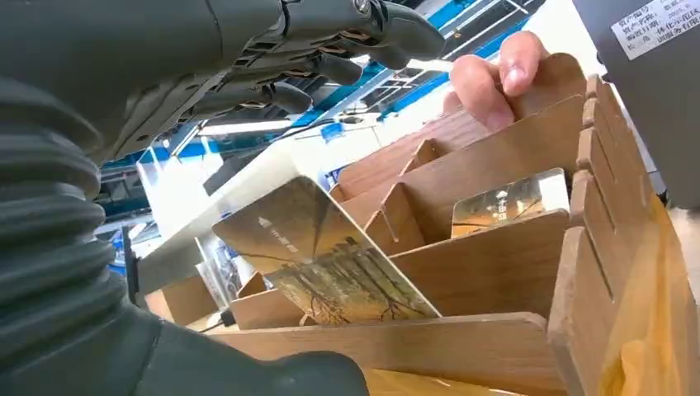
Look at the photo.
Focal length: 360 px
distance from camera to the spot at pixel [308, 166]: 50 centimetres.
